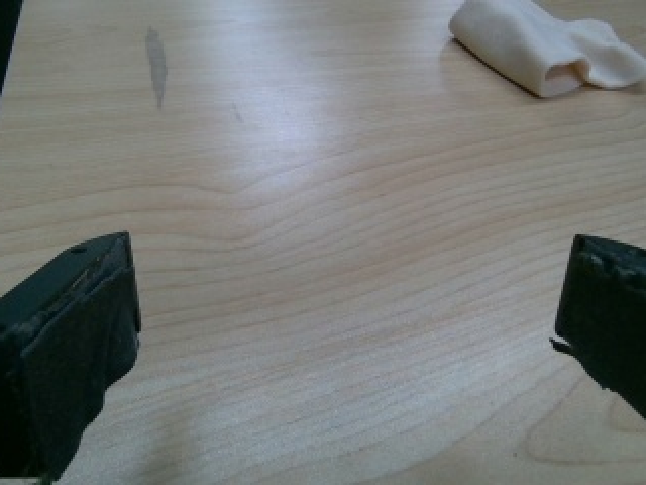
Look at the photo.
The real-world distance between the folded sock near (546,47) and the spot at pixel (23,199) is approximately 0.256 metres.
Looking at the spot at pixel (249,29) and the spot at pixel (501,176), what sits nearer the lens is the spot at pixel (501,176).
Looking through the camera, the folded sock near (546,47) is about 0.235 metres away.
